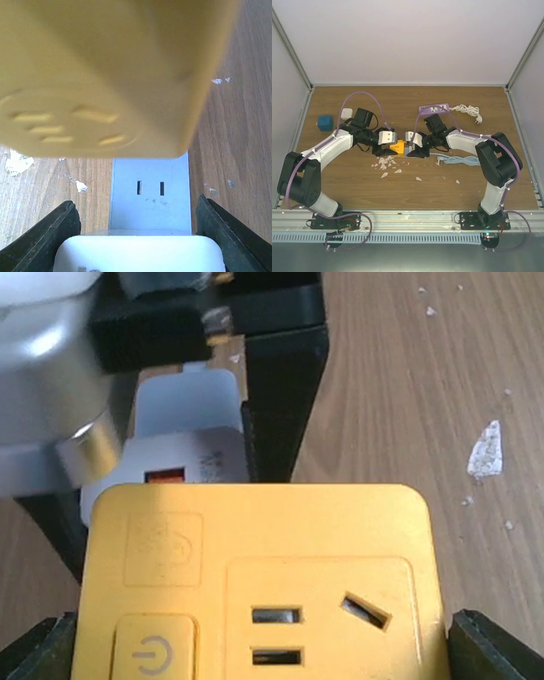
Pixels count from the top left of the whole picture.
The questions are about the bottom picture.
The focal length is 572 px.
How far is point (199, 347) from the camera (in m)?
0.077
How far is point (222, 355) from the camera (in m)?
0.276
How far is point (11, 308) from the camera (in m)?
0.069
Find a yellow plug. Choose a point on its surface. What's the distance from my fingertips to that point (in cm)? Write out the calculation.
Where the fingertips would meet: pixel (265, 651), depth ≈ 9.5 cm
Yellow plug: pixel (277, 530), depth ≈ 9.7 cm
Ahead = object depth − fingertip depth = 9.7 − 9.5 = 0.2 cm
Right of the fingertips ≈ 0.2 cm
Down from the fingertips ≈ -2.0 cm
Distance = √(ahead² + right² + down²) = √(0.2² + 0.2² + (-2.0)²) = 2.0 cm
